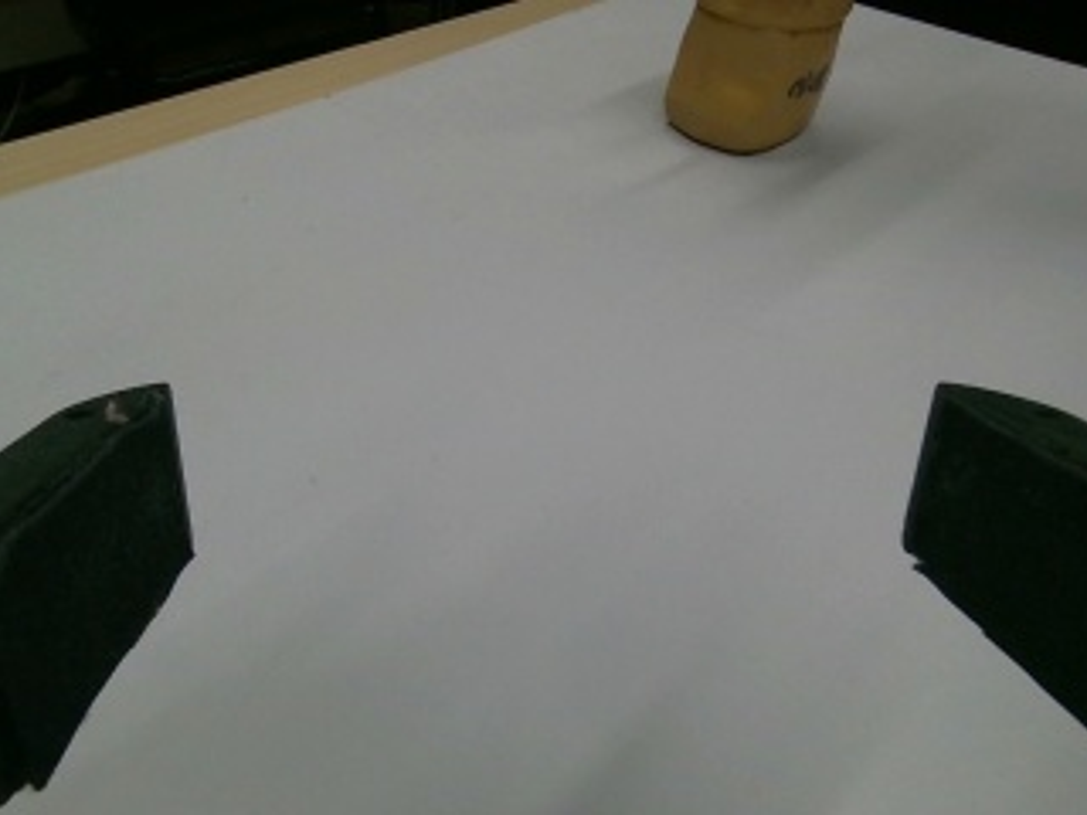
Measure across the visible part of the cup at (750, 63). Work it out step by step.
Real span: about 7.3 cm
Opposite edges: (685, 43), (824, 87)
Span in pixels = sqrt((824 - 685)^2 + (87 - 43)^2) = 146 px
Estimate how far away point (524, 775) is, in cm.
16.5
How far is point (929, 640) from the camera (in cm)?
19.1
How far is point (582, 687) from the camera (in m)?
0.179
